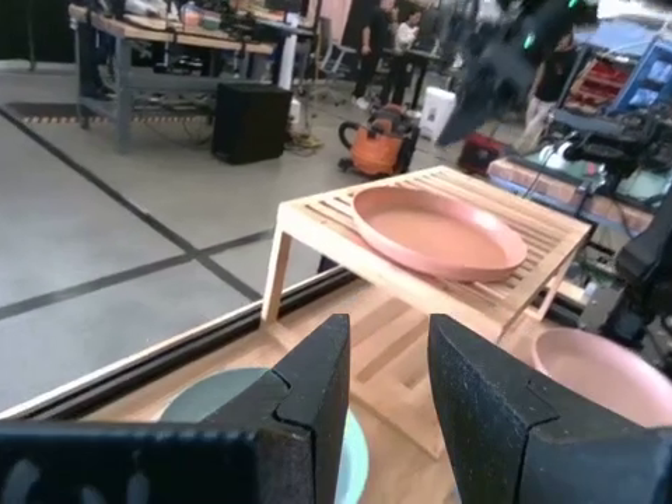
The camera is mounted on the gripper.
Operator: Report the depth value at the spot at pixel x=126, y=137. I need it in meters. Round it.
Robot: 3.4 metres
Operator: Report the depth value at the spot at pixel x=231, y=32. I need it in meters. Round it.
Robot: 3.5 metres
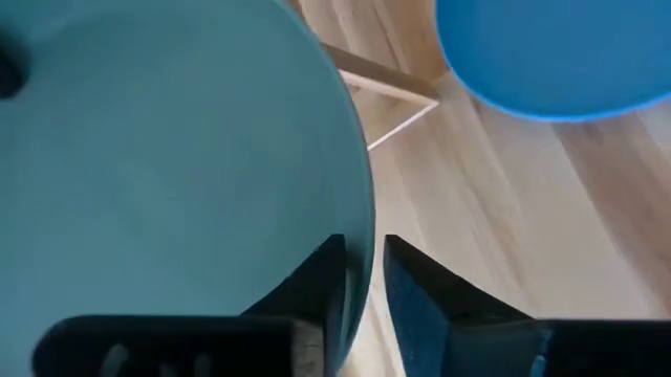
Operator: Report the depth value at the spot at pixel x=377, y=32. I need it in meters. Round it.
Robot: 0.4 metres
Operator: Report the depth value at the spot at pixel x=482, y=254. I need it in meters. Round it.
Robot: 0.3 metres
